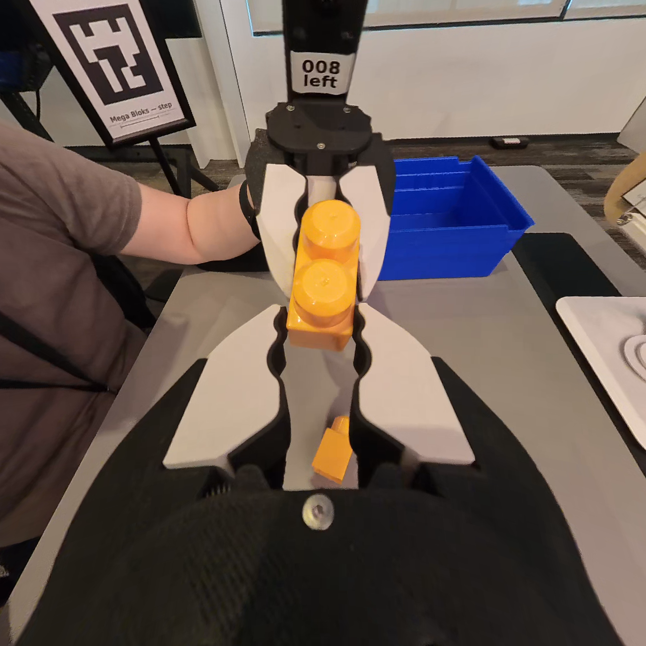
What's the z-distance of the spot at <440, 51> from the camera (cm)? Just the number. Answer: 207.3
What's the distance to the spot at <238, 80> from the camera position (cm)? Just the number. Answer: 222.5
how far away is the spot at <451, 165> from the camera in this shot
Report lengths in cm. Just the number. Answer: 48.4
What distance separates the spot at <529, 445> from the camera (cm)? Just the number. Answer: 28.5
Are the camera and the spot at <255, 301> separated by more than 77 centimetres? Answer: No.
